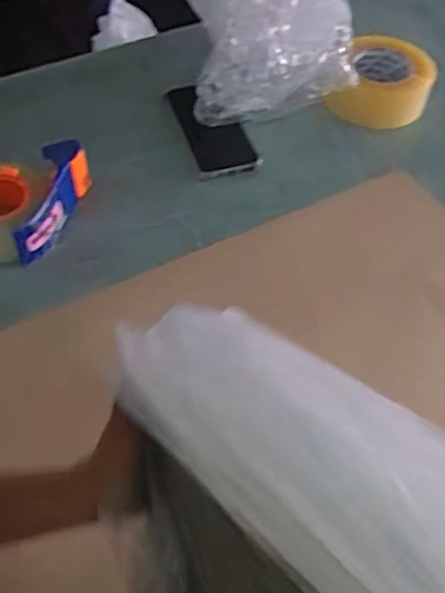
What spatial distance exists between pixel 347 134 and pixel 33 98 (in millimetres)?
464

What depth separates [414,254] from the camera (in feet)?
2.386

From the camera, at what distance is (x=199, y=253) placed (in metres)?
0.750

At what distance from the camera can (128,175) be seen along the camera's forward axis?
2.798 ft

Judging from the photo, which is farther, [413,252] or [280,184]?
[280,184]

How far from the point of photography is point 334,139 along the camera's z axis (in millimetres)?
886

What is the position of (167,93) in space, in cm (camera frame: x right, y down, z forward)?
(-7.7, -28.1, 93.1)

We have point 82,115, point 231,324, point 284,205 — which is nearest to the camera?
point 231,324

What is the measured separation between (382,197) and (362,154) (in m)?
0.122

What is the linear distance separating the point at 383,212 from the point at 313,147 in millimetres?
172

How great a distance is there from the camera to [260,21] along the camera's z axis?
34.85 inches

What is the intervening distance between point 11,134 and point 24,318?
0.342 metres

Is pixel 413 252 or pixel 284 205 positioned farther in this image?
pixel 284 205

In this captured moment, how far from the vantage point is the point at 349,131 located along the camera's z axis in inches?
35.31

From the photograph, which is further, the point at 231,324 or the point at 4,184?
the point at 4,184

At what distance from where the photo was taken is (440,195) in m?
0.840

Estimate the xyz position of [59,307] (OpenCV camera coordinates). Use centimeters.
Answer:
(-17.5, 1.2, 70.4)

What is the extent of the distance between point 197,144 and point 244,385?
0.619 meters

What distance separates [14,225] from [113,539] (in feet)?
1.269

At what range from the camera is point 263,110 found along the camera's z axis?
2.848 feet

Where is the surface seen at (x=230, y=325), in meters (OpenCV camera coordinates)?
(0.004, 0.016, 0.375)

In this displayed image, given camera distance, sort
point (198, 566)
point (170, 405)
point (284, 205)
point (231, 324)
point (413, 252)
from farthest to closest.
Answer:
point (284, 205)
point (413, 252)
point (231, 324)
point (198, 566)
point (170, 405)

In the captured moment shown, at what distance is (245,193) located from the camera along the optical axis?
0.838m
